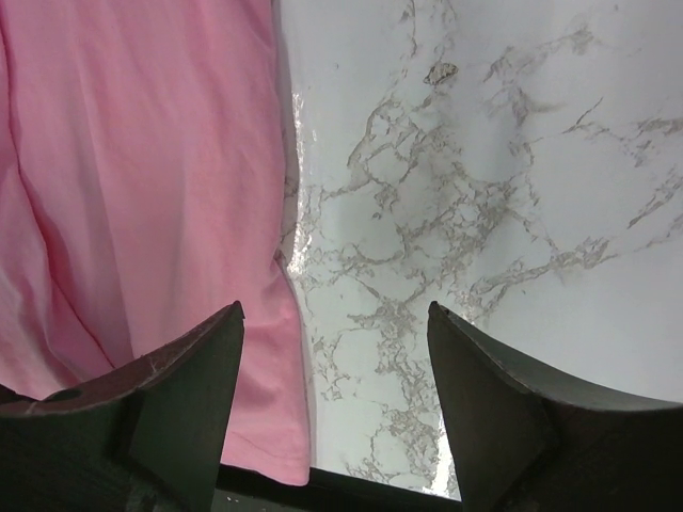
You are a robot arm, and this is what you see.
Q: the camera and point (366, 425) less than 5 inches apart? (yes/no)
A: No.
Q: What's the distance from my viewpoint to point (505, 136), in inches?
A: Approx. 6.6 inches.
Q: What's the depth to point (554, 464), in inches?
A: Approx. 2.4 inches.
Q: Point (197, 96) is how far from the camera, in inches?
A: Approx. 7.5 inches.
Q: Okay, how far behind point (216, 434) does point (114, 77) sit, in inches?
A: Approx. 3.2 inches.
